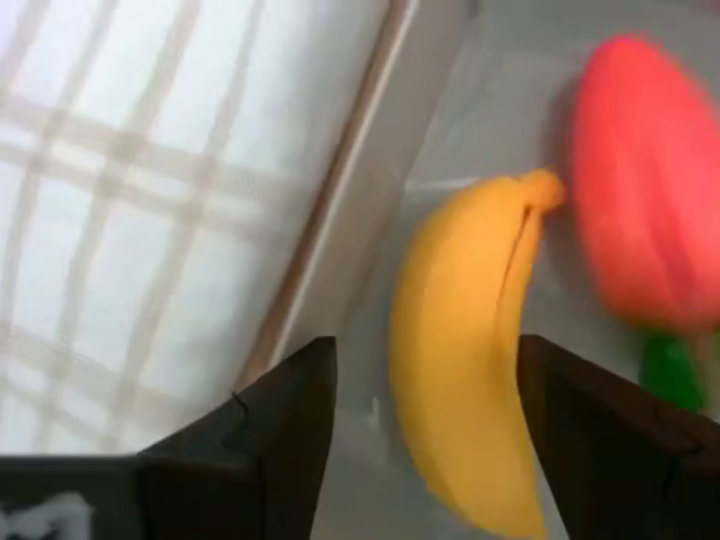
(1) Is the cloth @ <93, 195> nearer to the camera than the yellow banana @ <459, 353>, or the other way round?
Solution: The yellow banana
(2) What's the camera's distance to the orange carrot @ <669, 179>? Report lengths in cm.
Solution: Around 9.5 cm
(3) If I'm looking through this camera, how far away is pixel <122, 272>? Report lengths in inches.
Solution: Around 5.0 in
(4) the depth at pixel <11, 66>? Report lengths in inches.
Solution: Around 5.3 in
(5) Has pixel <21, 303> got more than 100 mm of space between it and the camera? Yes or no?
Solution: Yes
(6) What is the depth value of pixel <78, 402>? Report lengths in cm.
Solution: Around 12.8 cm
